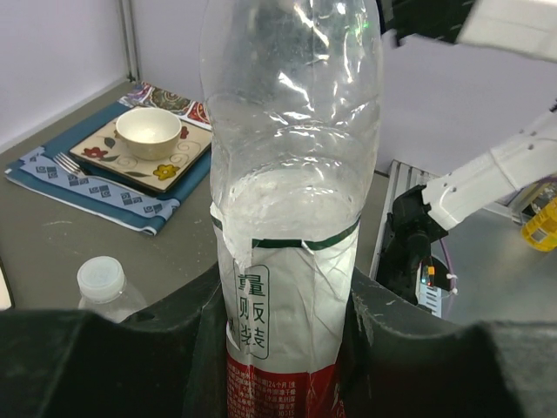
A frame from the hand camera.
From the wrist camera view, how far is the white-capped bottle located at (107, 293) from the fingertips? [centimeters] Round it. Digits only.
18
